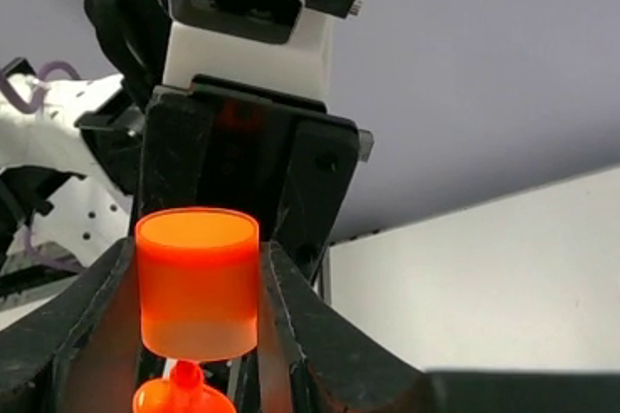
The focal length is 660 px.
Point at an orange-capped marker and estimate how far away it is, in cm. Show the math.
Pixel: (197, 254)
Edge pixels: (197, 209), (197, 360)
Apparent size = 360 - 209 = 151 px
True size ~ 3.3 cm
Depth = focal length * true size / apparent size = 660 * 3.3 / 151 = 14.4 cm
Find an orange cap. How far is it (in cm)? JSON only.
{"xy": [178, 408], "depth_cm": 16.3}
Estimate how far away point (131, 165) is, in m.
0.37
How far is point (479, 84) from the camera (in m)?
0.74
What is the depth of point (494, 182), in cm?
81.6
